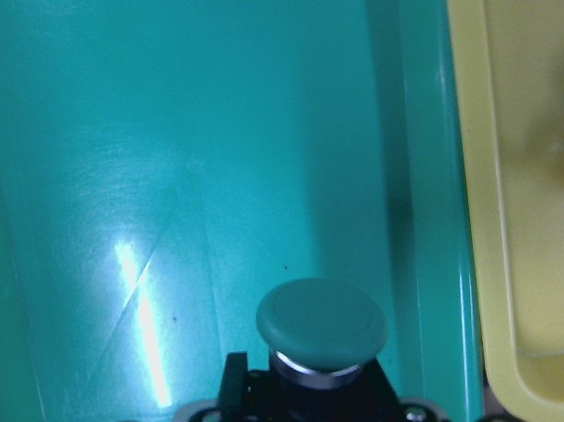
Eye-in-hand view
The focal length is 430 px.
### Hey, is the green button at (x=320, y=323) within 20 mm of your fingertips right now? Answer in JSON.
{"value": false}

